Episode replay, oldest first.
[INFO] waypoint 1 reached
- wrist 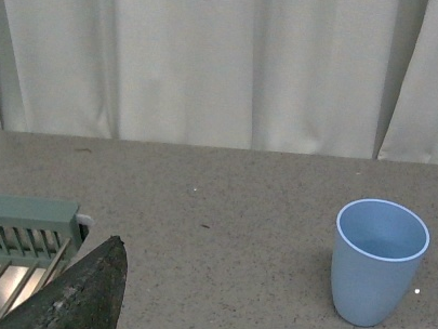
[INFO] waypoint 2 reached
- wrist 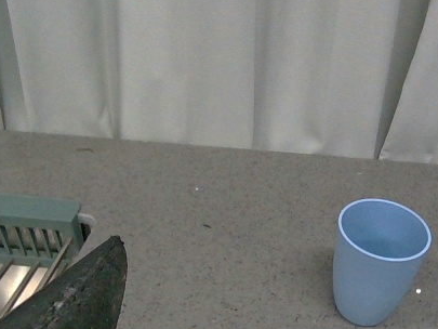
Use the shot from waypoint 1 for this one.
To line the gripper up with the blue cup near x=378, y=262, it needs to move 0.082 m to the right.
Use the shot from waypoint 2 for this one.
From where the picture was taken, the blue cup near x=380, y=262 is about 0.342 m away.
